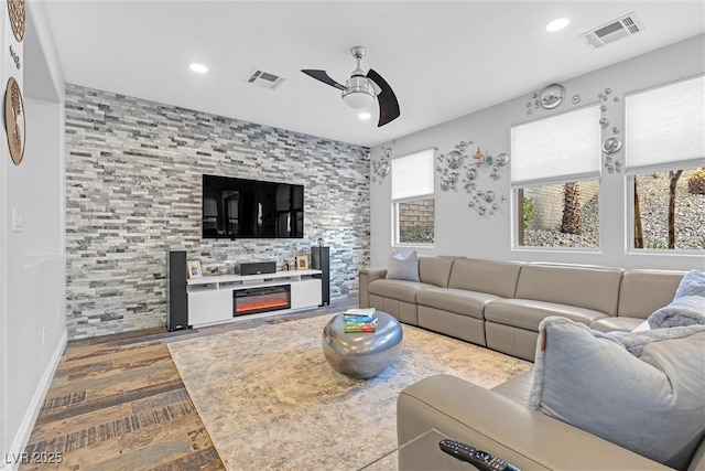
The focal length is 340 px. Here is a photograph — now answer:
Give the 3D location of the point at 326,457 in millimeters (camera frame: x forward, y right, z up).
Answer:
(1704, -130, -1110)

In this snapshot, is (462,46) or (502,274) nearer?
(462,46)

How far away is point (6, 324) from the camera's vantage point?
5.00 feet

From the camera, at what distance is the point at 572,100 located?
11.7ft

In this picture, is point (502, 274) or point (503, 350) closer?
point (503, 350)

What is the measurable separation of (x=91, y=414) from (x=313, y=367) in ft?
4.81

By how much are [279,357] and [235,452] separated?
128 centimetres

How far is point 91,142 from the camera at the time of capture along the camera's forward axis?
12.3 feet

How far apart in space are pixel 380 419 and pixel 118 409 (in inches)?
66.0

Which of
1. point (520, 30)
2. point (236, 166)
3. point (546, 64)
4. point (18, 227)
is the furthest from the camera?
point (236, 166)

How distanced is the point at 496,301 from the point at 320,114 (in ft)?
10.3

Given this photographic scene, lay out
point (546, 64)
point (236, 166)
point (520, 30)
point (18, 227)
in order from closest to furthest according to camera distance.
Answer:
point (18, 227) < point (520, 30) < point (546, 64) < point (236, 166)

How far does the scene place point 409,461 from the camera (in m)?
1.03

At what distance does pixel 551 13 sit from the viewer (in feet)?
8.20

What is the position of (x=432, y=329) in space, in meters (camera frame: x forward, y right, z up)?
(3.81, 0.89, -1.05)

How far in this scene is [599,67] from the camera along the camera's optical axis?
335 centimetres

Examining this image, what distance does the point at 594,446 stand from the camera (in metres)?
0.79

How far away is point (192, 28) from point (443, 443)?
3.17 m

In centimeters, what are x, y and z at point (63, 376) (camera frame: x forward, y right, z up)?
(268, -228, -111)

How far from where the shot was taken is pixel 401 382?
8.31ft

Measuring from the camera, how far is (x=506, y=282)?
147 inches

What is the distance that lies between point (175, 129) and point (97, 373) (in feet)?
9.45

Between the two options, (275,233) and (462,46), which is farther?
(275,233)
